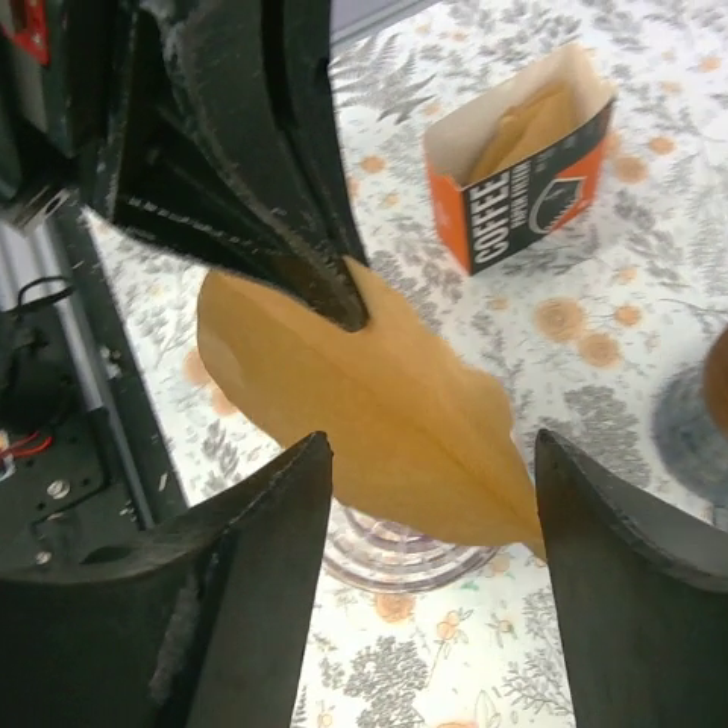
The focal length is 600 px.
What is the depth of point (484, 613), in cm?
42.2
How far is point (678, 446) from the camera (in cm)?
41.8
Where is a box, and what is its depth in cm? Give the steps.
Location: (493, 219)
Opposite edges: (434, 213), (613, 104)
Size in pixels = √((613 − 434)² + (213 − 104)²) = 210 px
Real size ≈ 14.6 cm
Distance from the camera = focal length × real size / size in pixels = 600 × 14.6 / 210 = 41.7 cm
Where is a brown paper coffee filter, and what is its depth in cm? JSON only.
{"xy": [416, 420], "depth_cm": 17.7}
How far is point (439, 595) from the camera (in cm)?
42.9
